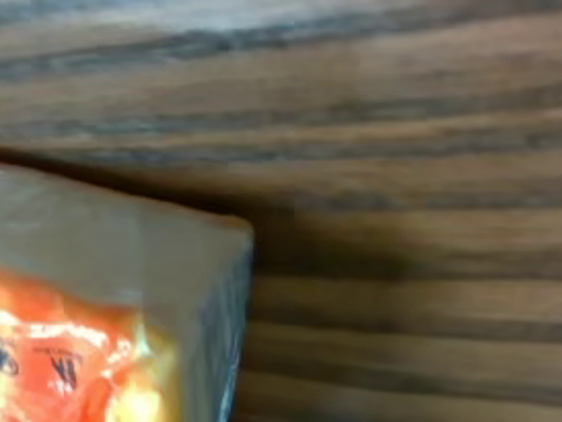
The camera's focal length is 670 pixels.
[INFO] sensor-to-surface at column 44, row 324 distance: 2.9 inches
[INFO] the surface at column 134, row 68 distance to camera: 2.8 inches
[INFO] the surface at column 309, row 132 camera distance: 2.7 inches
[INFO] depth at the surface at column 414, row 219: 2.8 inches
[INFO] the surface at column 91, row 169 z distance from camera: 3.3 inches
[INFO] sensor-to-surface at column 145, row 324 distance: 2.7 inches
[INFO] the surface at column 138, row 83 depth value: 2.9 inches
